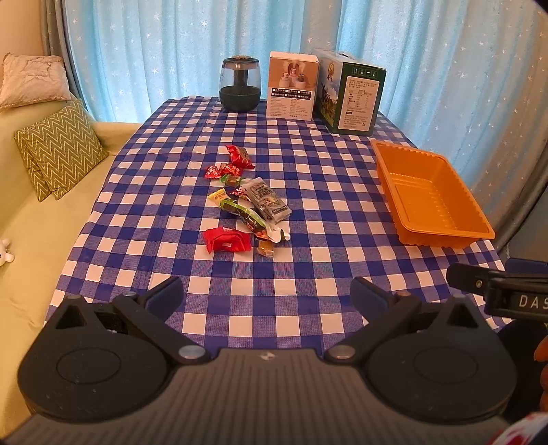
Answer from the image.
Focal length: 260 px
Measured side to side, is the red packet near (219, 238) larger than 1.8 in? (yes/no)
No.

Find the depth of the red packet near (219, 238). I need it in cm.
34.7 cm from the camera.

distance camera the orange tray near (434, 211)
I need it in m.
0.459 m, roughly.

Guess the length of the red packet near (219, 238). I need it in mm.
close to 65 mm

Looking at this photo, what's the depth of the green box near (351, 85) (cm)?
55.7 cm.

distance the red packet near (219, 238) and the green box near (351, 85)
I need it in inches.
Just about 19.6 in.

